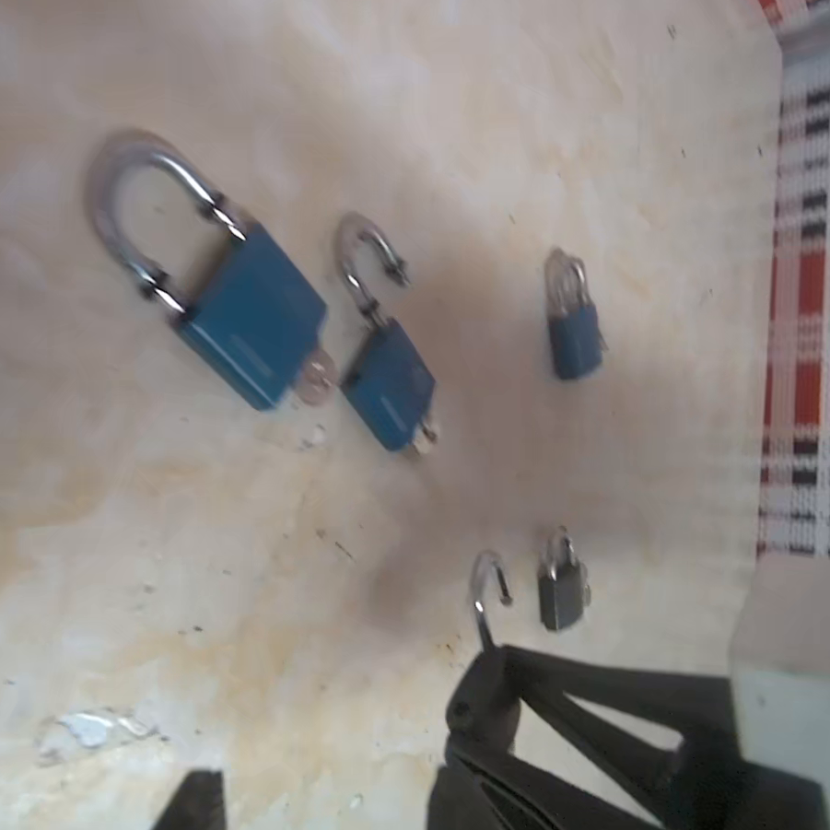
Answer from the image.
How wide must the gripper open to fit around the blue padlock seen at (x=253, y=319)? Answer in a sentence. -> To grasp the blue padlock seen at (x=253, y=319), the gripper must open about 3.9cm.
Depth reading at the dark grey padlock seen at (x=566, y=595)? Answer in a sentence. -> From where the picture was taken, the dark grey padlock seen at (x=566, y=595) is about 35.2cm away.
